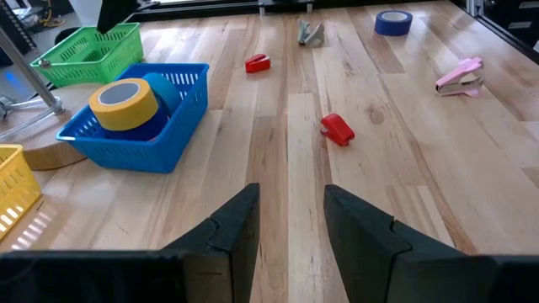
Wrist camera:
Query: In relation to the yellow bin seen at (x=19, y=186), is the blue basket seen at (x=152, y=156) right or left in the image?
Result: Right.
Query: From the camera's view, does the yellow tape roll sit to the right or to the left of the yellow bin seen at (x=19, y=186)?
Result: Right.
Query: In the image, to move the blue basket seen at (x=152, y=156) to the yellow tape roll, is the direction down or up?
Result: Up.
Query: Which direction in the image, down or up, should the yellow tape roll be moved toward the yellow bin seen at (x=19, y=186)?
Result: Down.
